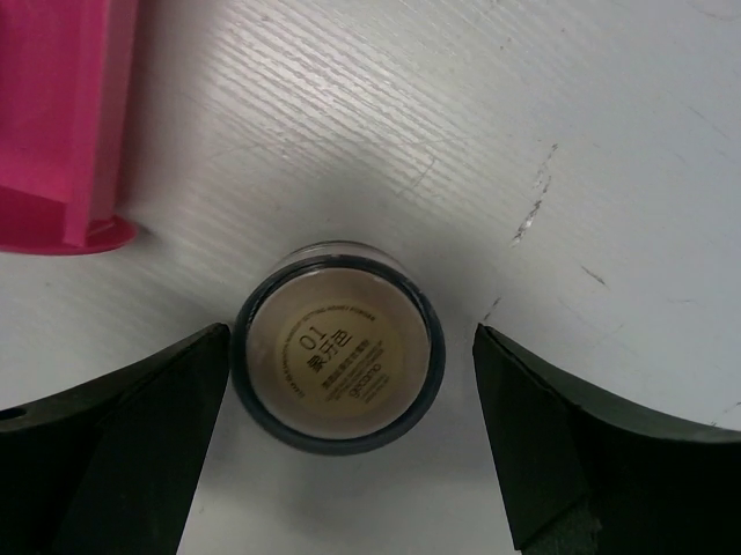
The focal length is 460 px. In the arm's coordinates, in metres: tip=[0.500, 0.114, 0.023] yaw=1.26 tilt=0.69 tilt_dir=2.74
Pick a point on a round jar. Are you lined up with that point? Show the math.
Round jar: pixel (338, 343)
Going straight down, the gripper lands at: (351, 334)
Offset right in the image ~ -0.004 m
Offset up in the image ~ 0.003 m
Image right, in the arm's axes = (cos(yaw), sin(yaw)) = (cos(1.26), sin(1.26)) = (0.306, 0.952)
Image up, in the arm's axes = (-sin(yaw), cos(yaw)) = (-0.952, 0.306)
Move = offset right * image right + offset up * image up = -0.004 * (0.306, 0.952) + 0.003 * (-0.952, 0.306) = (-0.004, -0.003) m
Goal = tip + move = (0.500, 0.114) + (-0.004, -0.003) = (0.496, 0.111) m
Distance to move = sqrt((-0.004)**2 + (-0.003)**2) = 0.005 m
Lined up (within 0.02 m)? 0.005 < 0.02, so yes
